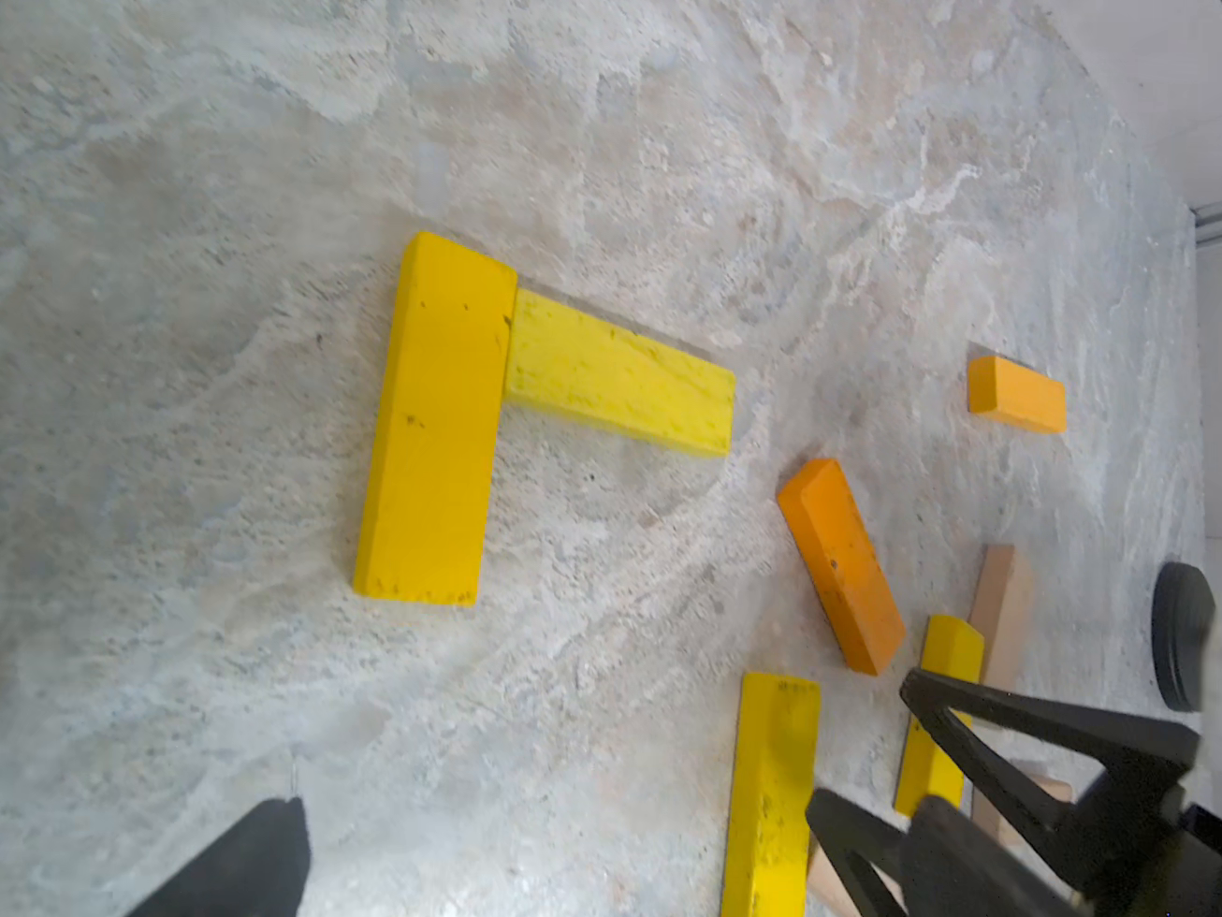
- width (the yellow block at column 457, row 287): 3.0 cm.
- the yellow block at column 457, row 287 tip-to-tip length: 8.6 cm.
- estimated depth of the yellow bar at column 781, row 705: 22.4 cm.
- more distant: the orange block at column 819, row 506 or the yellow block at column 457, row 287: The orange block.
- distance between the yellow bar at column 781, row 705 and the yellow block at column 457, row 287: 17.2 cm.
